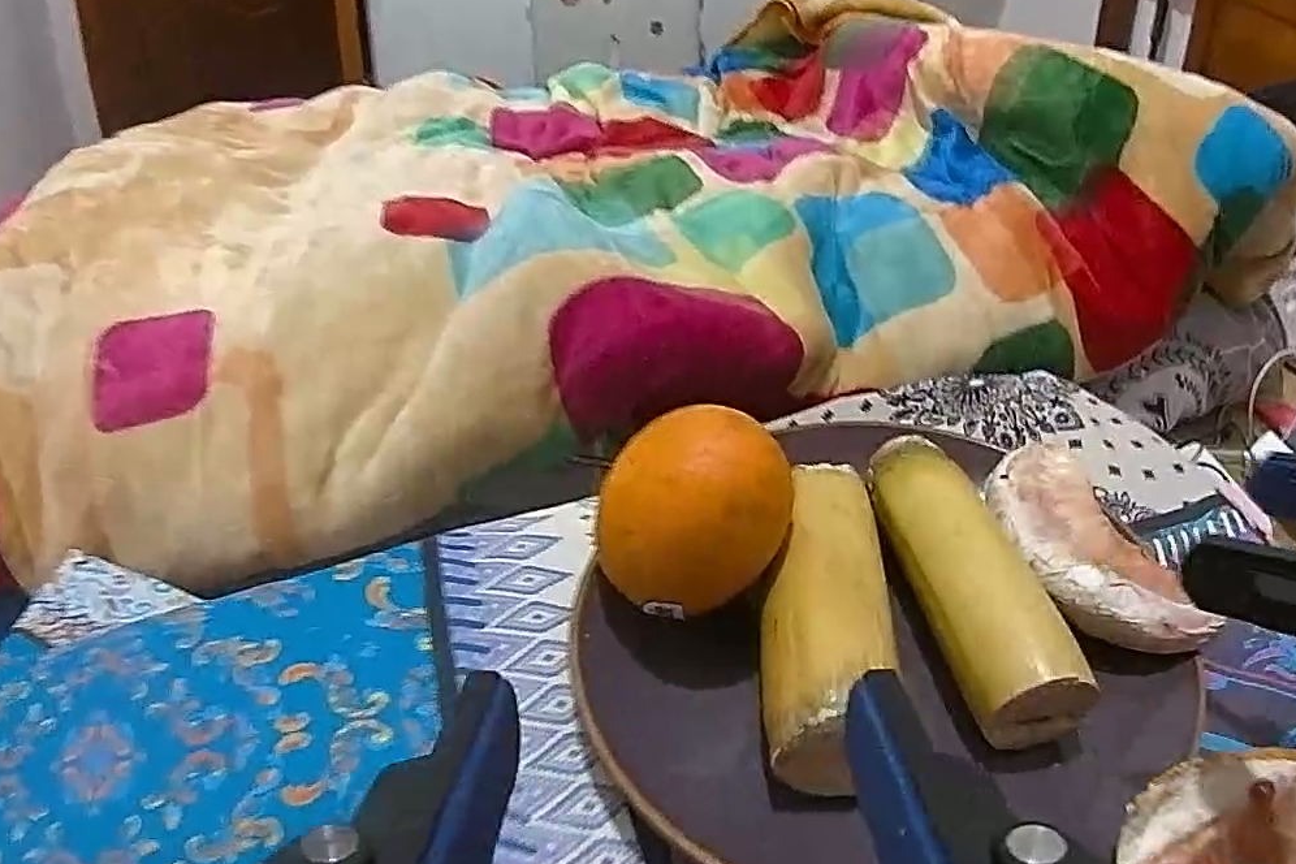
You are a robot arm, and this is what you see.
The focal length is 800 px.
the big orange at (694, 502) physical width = 5.3 cm
